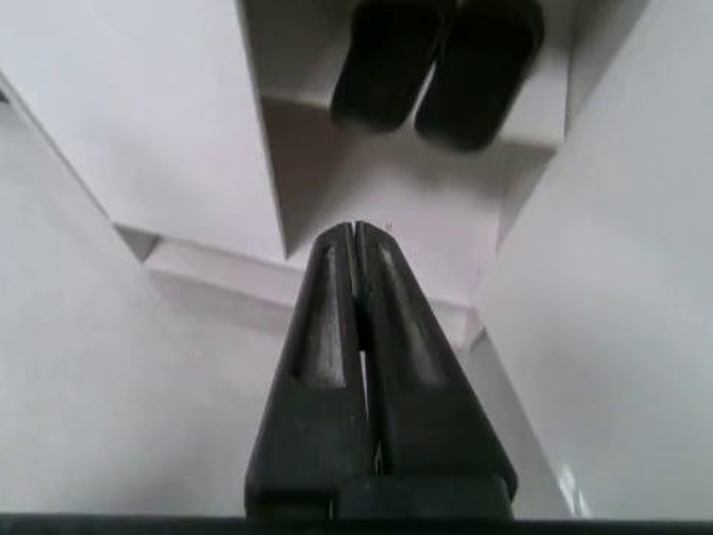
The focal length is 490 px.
pixel <232, 396> observed depth ... 69.7 cm
3D dist pixel <507, 427> to pixel <471, 366> ... 9.4 cm
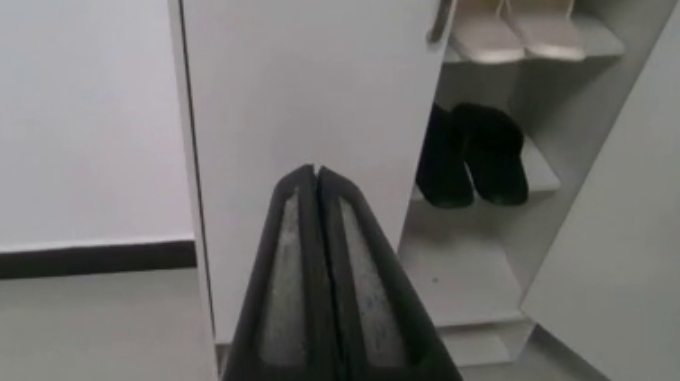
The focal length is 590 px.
pixel <171, 155> observed depth ... 89.0 cm
3D dist pixel <182, 338> to pixel <450, 119> ... 55.6 cm
